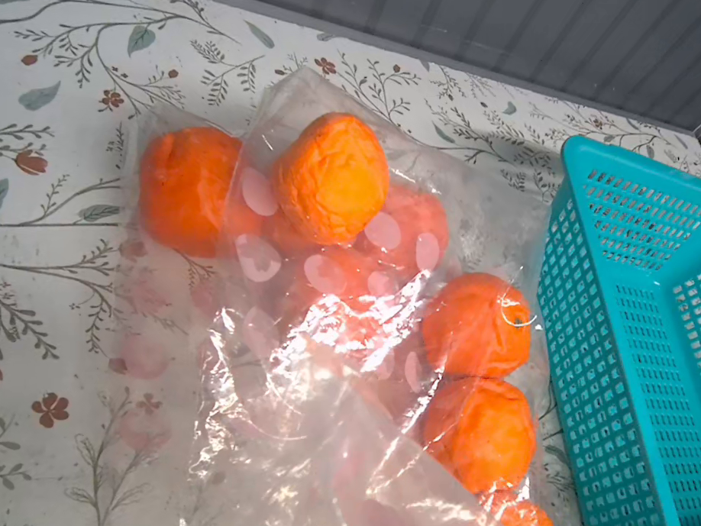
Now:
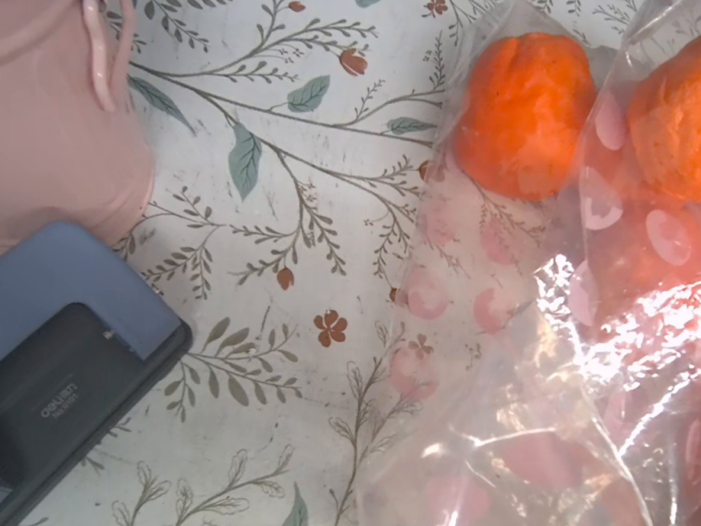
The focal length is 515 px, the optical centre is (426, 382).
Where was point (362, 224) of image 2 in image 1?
[68, 309]
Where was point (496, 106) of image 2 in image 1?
[165, 193]
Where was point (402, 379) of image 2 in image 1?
[134, 436]
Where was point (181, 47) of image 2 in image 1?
out of view
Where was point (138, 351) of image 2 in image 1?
out of view
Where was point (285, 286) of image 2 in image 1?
out of view
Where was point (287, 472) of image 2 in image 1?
out of view
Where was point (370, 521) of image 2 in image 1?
out of view
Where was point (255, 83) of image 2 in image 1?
out of view
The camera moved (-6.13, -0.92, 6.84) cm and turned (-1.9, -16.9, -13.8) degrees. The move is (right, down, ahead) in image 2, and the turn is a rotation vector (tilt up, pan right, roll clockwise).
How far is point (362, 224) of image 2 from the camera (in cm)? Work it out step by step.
In image 1: (68, 309)
Lens distortion: small, but non-square pixels can throw off triangulation
Estimated depth ≈ 26.6 cm
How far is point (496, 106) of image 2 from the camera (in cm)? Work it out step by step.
In image 1: (165, 193)
Lens distortion: small, but non-square pixels can throw off triangulation
Estimated depth ≈ 24.1 cm
